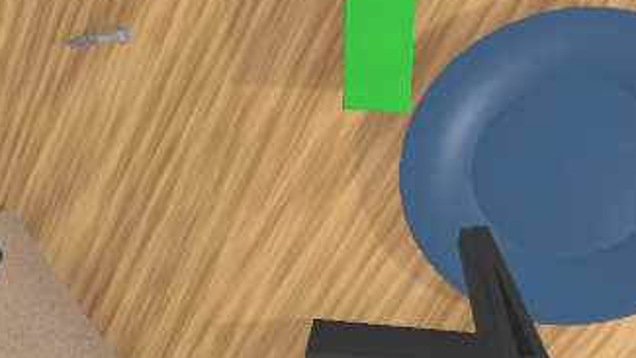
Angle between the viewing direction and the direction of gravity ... 25 degrees
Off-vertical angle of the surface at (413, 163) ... 80 degrees
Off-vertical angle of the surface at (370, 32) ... 90 degrees
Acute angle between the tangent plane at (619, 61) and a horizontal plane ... 18 degrees
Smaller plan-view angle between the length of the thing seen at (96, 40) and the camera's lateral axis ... 11 degrees
